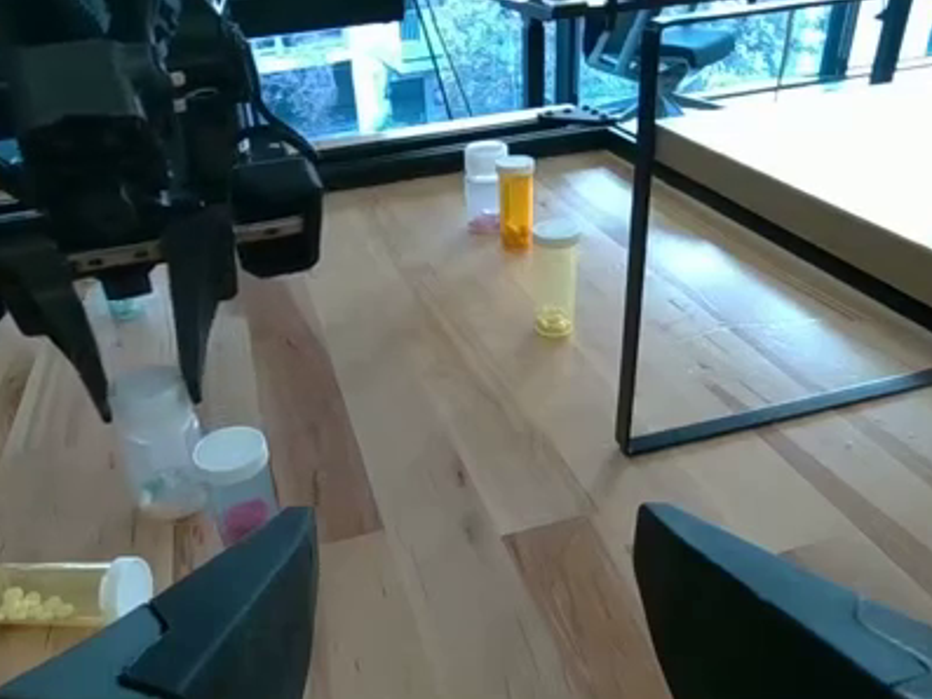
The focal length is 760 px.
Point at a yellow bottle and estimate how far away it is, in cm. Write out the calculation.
Position in the image: (512, 167)
Edges: (515, 155), (515, 249)
Size in the image = 249 − 155 = 94 px
Real size ≈ 6.6 cm
Distance = focal length × real size / size in the image = 760 × 6.6 / 94 = 53.4 cm
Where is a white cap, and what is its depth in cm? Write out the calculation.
Position in the image: (231, 453)
Edges: (196, 464), (266, 446)
Size in the image = √((266 − 196)² + (464 − 446)²) = 72 px
Real size ≈ 2.5 cm
Distance = focal length × real size / size in the image = 760 × 2.5 / 72 = 26.4 cm
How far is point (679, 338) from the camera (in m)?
0.430
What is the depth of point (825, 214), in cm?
49.3
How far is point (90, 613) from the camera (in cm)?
28.1
